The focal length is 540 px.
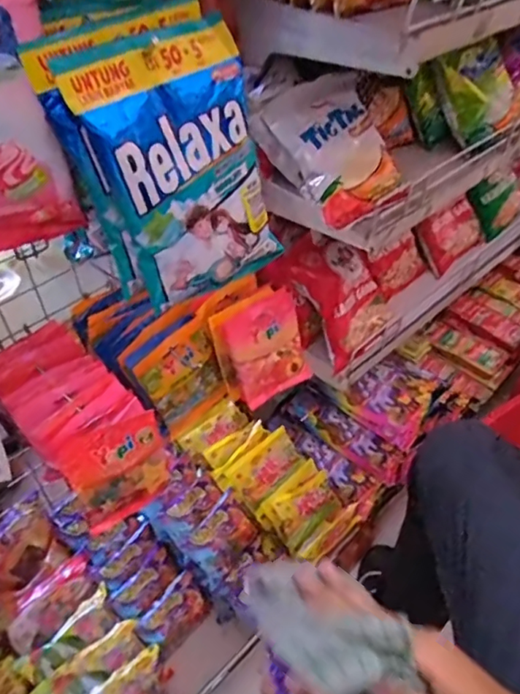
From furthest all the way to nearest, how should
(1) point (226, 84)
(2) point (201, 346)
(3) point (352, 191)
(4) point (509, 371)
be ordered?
1. (4) point (509, 371)
2. (2) point (201, 346)
3. (3) point (352, 191)
4. (1) point (226, 84)

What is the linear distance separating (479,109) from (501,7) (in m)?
0.165

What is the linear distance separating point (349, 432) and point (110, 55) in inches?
28.22

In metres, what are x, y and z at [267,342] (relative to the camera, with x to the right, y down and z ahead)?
(0.010, -0.005, 0.704)

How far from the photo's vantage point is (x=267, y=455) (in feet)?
2.790

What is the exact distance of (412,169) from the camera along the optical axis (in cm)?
77.0

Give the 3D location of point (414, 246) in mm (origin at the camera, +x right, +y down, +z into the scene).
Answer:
(260, -169, 912)

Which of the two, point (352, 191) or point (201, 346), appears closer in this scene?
point (352, 191)

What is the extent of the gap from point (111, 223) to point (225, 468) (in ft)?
1.750

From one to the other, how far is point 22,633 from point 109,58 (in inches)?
28.18

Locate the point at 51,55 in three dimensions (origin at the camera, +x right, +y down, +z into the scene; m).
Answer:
(-0.136, -0.191, 0.355)

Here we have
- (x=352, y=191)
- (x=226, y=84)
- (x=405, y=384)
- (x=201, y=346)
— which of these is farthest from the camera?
(x=405, y=384)

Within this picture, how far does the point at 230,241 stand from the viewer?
1.422 feet

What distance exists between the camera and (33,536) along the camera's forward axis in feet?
2.706

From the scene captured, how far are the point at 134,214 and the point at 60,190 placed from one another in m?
0.061

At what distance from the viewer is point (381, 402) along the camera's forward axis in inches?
35.67

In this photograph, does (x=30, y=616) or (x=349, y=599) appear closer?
(x=349, y=599)

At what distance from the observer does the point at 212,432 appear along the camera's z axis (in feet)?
2.951

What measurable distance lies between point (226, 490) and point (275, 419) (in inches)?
7.72

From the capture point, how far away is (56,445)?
0.578 meters

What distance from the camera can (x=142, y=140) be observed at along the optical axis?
14.74 inches

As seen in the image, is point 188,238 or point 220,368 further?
point 220,368

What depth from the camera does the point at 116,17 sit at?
0.387m
